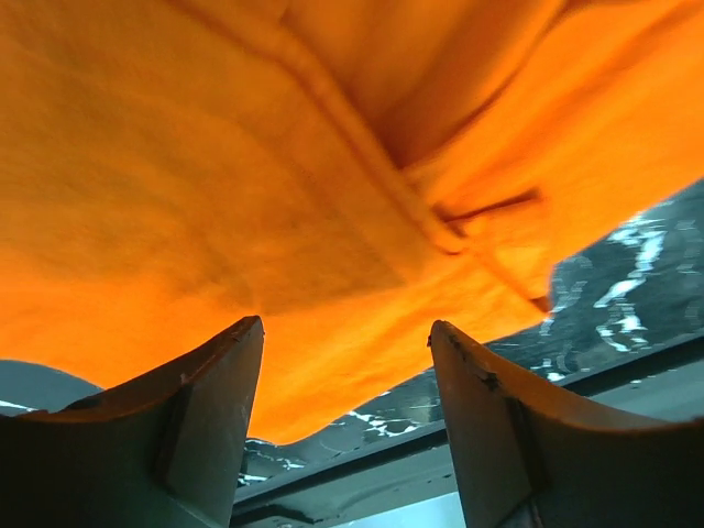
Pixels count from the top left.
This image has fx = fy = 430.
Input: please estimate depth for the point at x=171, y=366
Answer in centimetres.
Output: 9.6 centimetres
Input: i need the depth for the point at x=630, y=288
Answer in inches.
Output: 8.1 inches
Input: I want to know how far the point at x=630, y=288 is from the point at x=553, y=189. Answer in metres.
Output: 0.092 metres
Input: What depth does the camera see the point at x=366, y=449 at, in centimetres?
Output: 31.6 centimetres
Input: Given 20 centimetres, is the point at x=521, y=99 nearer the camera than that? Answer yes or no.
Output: Yes
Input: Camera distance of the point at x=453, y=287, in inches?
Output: 6.7 inches
